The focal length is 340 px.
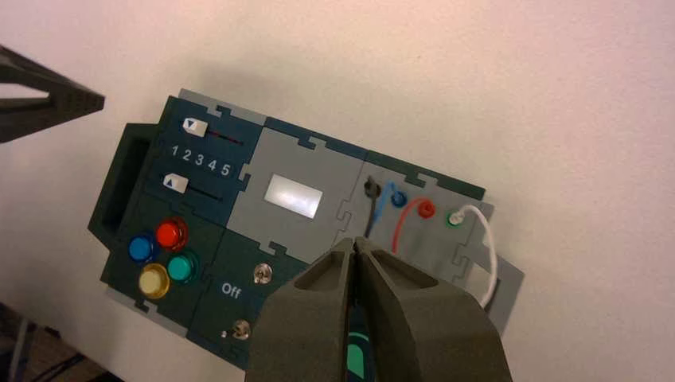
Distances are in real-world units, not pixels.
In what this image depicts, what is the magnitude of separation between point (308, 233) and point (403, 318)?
21.9 centimetres

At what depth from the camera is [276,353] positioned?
6.9 cm

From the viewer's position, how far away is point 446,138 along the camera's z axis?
352mm

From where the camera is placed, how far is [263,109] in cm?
40.4

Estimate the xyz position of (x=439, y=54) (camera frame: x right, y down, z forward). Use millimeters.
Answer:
(111, -144, 362)

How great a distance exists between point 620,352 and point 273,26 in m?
0.490

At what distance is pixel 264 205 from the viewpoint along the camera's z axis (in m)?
0.301

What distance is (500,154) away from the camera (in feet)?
1.109

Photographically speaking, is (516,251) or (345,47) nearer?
(516,251)

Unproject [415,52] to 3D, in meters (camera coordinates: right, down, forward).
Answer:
(0.086, -0.148, 0.368)

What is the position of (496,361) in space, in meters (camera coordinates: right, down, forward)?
(0.033, 0.036, 0.070)

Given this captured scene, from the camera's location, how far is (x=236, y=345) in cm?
29.5

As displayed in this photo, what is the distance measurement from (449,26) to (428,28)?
22mm

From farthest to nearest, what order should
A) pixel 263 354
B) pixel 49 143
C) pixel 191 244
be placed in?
pixel 49 143 → pixel 191 244 → pixel 263 354

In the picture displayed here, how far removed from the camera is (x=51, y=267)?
1.501ft

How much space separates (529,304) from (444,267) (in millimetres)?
126

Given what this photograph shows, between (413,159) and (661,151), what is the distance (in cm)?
22.1

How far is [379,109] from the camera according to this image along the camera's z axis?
371 mm

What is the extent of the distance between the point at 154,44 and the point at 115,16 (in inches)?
3.41

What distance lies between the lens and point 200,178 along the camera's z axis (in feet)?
1.042

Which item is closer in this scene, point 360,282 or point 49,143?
point 360,282

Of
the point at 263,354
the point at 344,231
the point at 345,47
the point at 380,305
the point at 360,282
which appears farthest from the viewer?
the point at 345,47
